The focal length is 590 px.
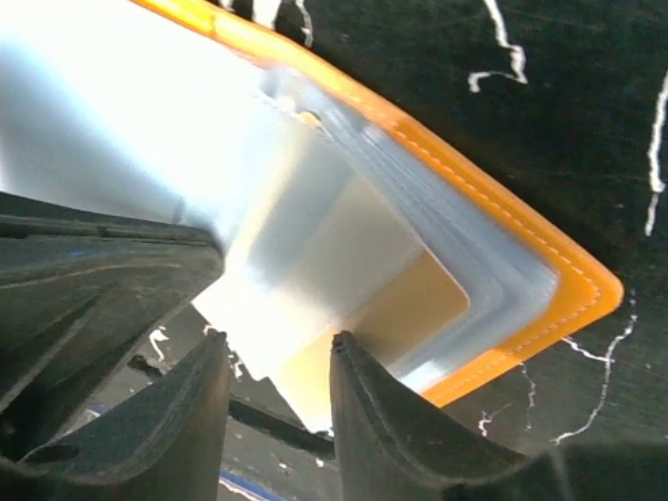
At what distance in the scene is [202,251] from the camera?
0.545ft

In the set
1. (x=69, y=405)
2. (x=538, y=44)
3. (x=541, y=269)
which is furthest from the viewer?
(x=69, y=405)

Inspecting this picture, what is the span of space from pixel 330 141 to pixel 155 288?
0.068 metres

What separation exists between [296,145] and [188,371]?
0.055 metres

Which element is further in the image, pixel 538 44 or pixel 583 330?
pixel 583 330

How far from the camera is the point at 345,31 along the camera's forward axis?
11.7 centimetres

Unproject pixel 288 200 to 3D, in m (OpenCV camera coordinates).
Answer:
(-0.011, -0.012, 0.143)

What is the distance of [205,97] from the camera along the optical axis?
13.2cm

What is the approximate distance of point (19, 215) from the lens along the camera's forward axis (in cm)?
13.5

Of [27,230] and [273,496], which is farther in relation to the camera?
[273,496]

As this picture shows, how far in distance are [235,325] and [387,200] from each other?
80 millimetres

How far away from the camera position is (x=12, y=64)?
147mm

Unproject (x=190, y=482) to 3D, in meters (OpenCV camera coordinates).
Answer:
(-0.020, 0.032, 0.080)

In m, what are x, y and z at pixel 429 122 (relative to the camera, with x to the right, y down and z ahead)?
(0.019, -0.026, 0.123)

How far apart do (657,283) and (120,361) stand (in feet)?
0.440

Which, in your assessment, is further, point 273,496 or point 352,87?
point 273,496

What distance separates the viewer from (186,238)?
0.165m

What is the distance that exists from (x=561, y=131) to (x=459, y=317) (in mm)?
47

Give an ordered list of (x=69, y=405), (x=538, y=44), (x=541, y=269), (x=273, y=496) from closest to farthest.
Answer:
(x=538, y=44) → (x=541, y=269) → (x=69, y=405) → (x=273, y=496)

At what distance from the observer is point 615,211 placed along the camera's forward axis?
0.118m

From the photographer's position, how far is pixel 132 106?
5.49 inches

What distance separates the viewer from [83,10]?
0.411ft

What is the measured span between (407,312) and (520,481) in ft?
0.354
